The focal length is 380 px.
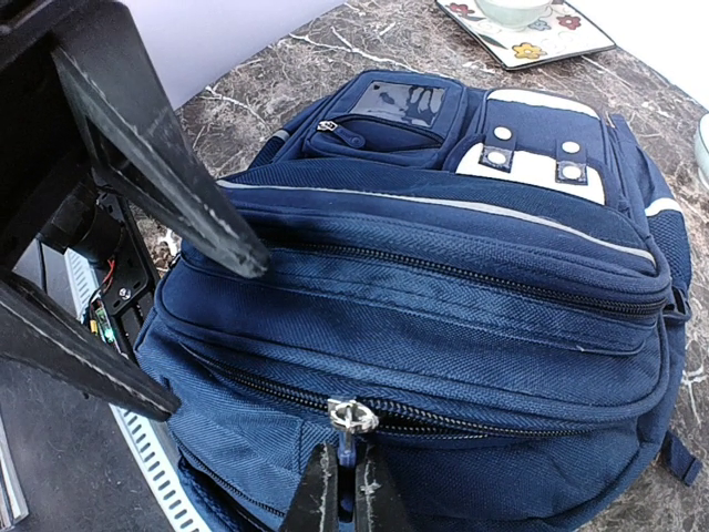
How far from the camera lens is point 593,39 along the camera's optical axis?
39.8cm

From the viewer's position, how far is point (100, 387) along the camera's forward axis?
0.07 m

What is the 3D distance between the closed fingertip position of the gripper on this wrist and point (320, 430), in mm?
11

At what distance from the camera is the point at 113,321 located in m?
0.38

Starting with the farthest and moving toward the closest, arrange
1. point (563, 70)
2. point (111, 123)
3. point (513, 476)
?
point (563, 70)
point (513, 476)
point (111, 123)

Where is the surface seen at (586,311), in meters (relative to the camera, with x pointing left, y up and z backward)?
(-0.070, -0.013, -0.094)

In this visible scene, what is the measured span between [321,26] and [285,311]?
1.910ft

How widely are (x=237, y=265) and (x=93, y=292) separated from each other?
41.7cm

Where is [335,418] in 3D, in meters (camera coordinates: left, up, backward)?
(0.002, -0.036, -0.085)

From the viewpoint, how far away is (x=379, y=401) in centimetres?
9.0

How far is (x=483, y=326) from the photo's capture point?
0.10 metres

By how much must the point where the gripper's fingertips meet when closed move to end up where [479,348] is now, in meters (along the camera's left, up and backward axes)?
(-0.035, 0.030, -0.001)

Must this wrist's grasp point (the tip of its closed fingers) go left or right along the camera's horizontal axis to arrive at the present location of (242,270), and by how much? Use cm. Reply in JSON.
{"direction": "left", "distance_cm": 2.6}

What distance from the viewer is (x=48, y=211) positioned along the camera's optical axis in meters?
0.10

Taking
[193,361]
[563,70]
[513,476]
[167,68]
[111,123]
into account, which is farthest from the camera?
[167,68]

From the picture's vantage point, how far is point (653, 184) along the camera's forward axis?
24.1 cm

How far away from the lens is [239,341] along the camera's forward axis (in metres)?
0.11

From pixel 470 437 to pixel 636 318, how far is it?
64mm

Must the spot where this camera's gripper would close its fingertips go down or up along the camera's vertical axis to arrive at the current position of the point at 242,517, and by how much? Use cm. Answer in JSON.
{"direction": "down", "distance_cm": 5.7}

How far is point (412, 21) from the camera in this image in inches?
19.43

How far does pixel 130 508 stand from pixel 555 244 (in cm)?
42.2

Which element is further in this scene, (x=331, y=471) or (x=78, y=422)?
(x=78, y=422)

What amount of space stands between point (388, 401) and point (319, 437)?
24 mm

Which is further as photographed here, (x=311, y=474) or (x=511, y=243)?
(x=511, y=243)

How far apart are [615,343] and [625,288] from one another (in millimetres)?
16

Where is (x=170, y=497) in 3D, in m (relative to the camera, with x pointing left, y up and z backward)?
(0.167, -0.220, -0.291)

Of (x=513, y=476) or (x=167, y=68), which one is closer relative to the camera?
(x=513, y=476)
